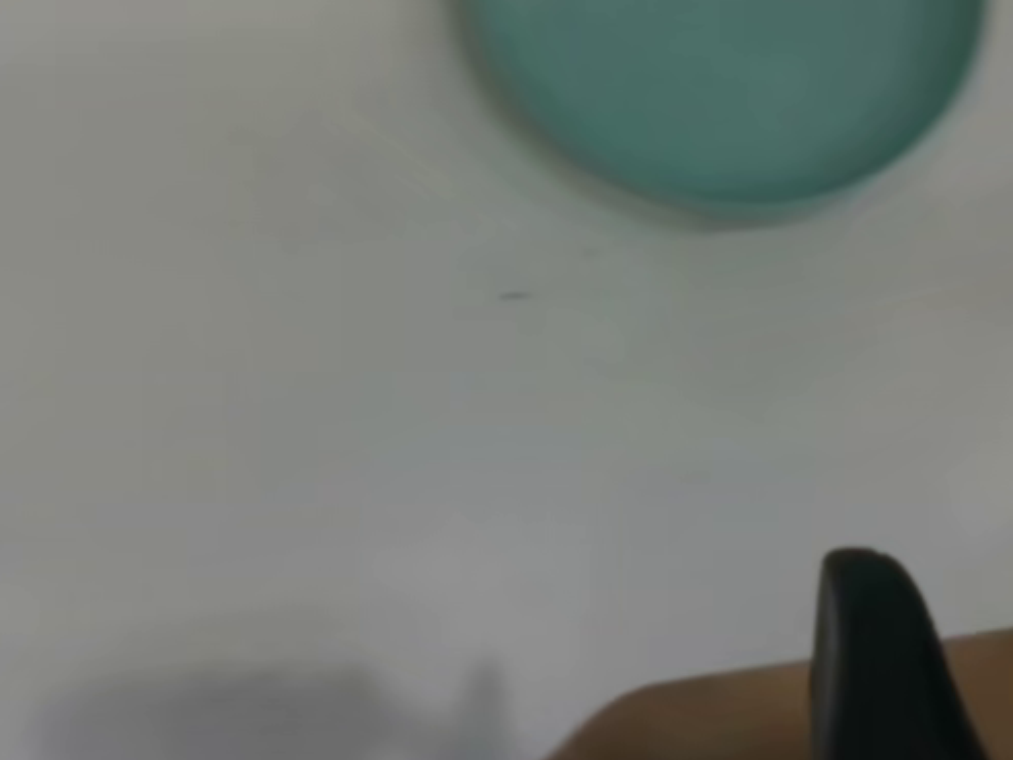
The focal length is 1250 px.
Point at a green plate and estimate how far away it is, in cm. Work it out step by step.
Location: (724, 23)
Edges: (463, 32), (981, 32)
Size in pixels = 981 - 463 = 518 px
Real size ≈ 19.7 cm
Distance = focal length * real size / size in pixels = 1250 * 19.7 / 518 = 47.5 cm
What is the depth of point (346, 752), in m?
0.382
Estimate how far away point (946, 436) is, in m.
0.448
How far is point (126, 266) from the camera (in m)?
0.402
